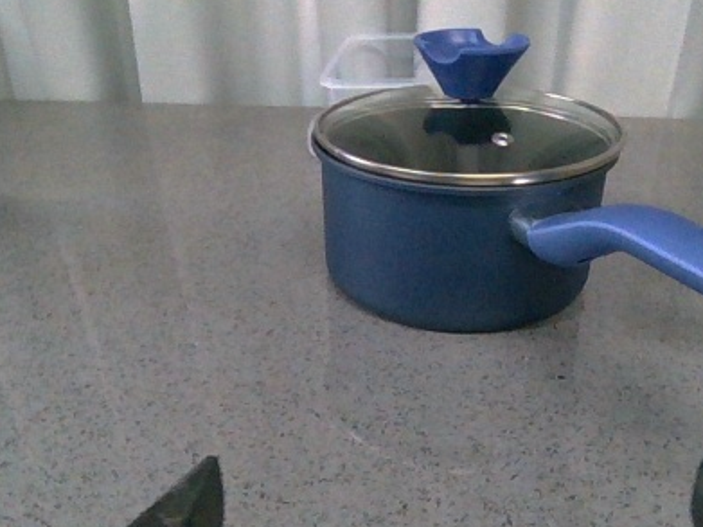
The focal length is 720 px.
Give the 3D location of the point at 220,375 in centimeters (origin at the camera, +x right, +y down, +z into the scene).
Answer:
(-6.4, 5.5, 35.3)

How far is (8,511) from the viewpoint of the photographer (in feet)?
0.91

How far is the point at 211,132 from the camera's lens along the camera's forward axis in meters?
0.73

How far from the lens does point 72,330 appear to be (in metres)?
0.40

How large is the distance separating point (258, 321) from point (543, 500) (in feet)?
0.62

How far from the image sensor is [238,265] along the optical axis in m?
0.46

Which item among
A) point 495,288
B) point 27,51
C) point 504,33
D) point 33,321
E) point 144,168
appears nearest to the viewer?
point 495,288

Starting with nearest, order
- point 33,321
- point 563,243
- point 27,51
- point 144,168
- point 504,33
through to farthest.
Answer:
point 563,243, point 33,321, point 144,168, point 504,33, point 27,51

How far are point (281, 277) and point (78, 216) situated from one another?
0.19 meters

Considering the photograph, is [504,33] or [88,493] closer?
[88,493]

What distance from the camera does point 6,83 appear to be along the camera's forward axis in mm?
858

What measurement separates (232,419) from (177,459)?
33 mm

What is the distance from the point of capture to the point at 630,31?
0.73 meters

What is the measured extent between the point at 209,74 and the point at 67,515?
625mm

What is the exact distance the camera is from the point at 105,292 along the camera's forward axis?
0.43 metres

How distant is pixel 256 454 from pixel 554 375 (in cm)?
15.0

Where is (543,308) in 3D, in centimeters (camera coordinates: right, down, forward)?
(10.4, 2.4, 38.1)

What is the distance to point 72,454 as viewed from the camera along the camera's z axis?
1.000 ft

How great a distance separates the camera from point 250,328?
39.3 cm

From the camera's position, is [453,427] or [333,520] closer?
[333,520]

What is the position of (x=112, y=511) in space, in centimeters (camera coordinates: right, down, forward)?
(-9.2, 9.6, 27.4)

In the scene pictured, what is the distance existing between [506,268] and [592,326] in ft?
0.23

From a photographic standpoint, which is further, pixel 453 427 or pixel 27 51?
pixel 27 51
